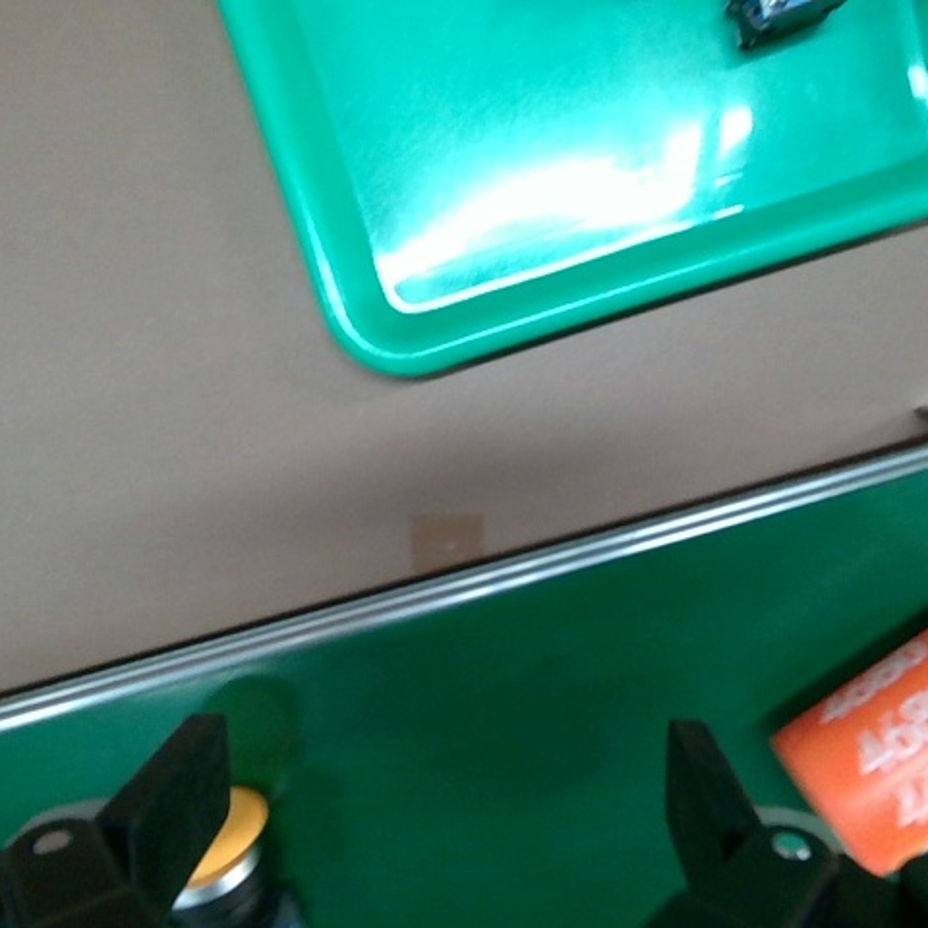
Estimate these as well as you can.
Input: From the viewpoint of the camera, is the green tray at x=519, y=173 to the right or left of the yellow button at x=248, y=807?
Output: Right.
Input: To put the green tray at x=519, y=173 at the yellow button, which way in the frame must it move? Answer with up or down.
Output: Down.
